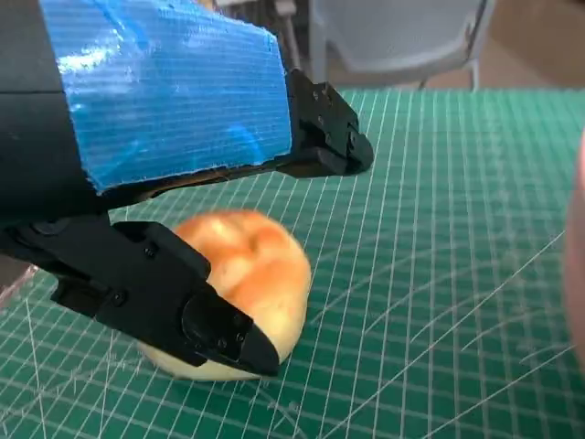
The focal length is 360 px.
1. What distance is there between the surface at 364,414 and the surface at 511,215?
Best guess: 13.1 cm.
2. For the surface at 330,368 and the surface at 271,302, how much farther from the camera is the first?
Roughly 2.1 cm farther from the camera.
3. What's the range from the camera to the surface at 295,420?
Its depth is about 13.5 cm.
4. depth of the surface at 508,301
15.7 cm or so.
